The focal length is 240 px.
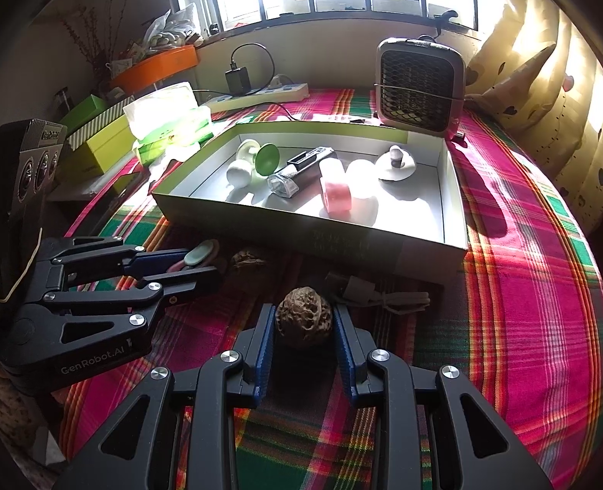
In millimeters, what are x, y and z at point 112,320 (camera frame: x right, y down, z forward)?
(-80, 31, 73)

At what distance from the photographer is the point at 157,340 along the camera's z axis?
127 mm

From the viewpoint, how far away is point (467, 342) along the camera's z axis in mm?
102

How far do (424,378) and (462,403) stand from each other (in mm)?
18

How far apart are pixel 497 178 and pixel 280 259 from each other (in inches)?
10.13

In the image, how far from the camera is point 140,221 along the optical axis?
219 millimetres

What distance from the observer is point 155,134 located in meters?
0.31

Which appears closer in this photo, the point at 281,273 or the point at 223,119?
the point at 281,273

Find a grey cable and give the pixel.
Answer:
(384, 297)

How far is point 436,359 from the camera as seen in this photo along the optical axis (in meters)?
0.10

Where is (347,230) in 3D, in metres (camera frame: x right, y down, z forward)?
(0.025, -0.008, 0.125)

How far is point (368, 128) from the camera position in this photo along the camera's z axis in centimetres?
20.9

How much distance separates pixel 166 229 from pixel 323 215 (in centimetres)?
14.7

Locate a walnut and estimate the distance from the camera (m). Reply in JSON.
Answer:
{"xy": [303, 320], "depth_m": 0.103}

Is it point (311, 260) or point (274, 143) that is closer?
point (311, 260)

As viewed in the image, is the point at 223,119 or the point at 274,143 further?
the point at 223,119

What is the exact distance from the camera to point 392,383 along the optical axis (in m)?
0.06

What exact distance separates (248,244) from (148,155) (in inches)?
10.83

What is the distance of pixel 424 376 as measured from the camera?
6.7 centimetres
